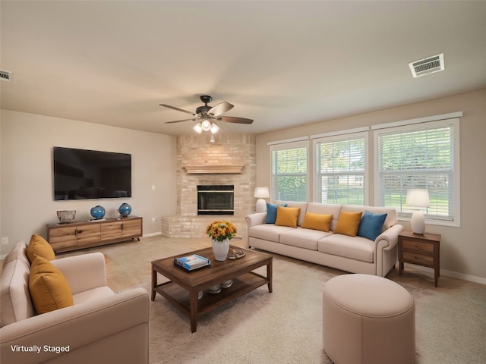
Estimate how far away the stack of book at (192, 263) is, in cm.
246.7
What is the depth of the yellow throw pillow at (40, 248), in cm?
194.1
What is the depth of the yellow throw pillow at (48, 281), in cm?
138.4
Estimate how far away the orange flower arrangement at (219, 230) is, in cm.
262.9
